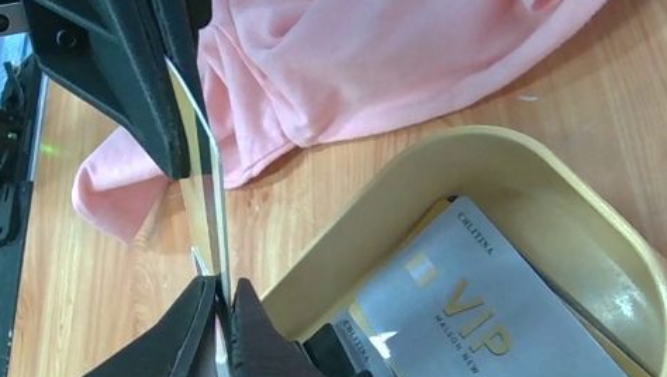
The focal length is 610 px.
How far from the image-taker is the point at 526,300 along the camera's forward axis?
0.612ft

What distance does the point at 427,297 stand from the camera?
20.5 cm

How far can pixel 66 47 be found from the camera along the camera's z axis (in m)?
0.18

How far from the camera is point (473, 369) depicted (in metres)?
0.19

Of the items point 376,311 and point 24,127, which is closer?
point 376,311

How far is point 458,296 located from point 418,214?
0.03 meters

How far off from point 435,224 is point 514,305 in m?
0.04

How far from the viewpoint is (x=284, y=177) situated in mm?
292

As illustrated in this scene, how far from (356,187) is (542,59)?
0.280 ft

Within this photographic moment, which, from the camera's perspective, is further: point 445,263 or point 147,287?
point 147,287

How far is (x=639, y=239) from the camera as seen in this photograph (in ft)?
0.48

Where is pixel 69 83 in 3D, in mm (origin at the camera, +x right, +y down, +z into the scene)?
(-77, -31, 169)

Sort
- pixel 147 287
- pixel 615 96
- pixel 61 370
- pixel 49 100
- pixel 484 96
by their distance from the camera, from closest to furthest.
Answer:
pixel 615 96, pixel 484 96, pixel 147 287, pixel 61 370, pixel 49 100

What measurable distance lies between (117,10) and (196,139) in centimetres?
3.5

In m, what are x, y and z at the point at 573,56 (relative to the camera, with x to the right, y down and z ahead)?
(0.079, -0.044, 0.218)

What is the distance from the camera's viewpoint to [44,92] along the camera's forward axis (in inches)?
21.31

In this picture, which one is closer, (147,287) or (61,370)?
(147,287)

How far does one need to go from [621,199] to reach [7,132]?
503 millimetres

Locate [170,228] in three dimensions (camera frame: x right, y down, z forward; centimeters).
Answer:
(-9.4, 2.3, 34.0)

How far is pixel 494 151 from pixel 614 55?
5.8cm

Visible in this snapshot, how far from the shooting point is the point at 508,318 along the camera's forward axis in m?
0.19

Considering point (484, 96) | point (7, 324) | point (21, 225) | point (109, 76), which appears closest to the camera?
point (109, 76)

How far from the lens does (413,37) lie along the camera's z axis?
23.2cm
